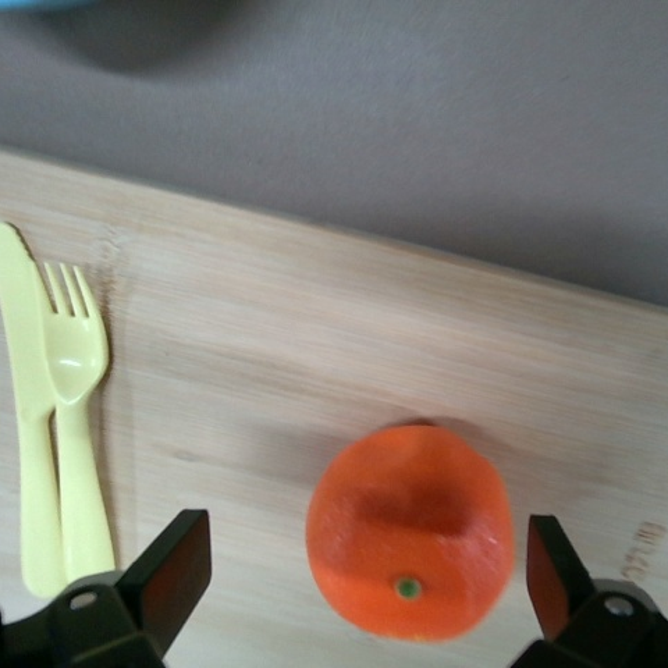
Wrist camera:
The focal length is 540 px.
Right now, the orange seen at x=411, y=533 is 0.014 metres from the gripper tips.
